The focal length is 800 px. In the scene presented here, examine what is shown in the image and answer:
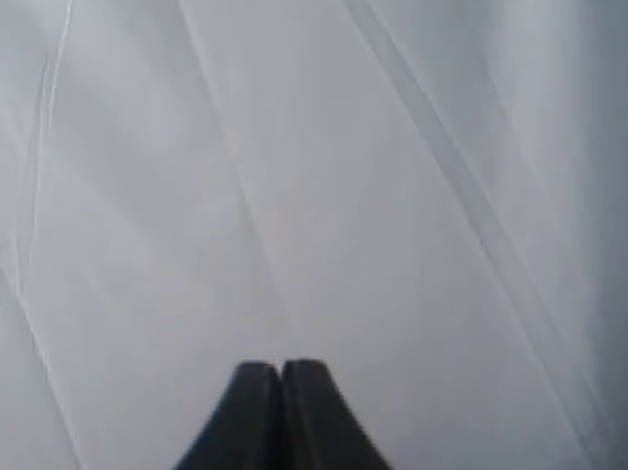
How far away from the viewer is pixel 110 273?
781mm

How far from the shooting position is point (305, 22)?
0.78 m

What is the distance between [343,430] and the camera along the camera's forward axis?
96 millimetres

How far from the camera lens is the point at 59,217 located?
0.79m

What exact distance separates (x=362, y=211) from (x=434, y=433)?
0.724 feet

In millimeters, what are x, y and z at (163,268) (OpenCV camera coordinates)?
(-146, 33, 779)

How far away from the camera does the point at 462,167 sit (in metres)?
0.78

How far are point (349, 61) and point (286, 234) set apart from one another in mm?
179

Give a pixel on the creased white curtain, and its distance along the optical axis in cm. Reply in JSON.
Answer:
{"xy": [420, 90], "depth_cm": 77.6}

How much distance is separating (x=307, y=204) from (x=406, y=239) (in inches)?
3.98

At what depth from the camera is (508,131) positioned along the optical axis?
777 mm

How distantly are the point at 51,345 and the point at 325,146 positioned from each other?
33.1 centimetres

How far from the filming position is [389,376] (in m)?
0.77

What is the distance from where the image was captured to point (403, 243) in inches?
30.56

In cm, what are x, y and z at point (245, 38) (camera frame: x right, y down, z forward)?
(-6.7, -19.3, 78.0)
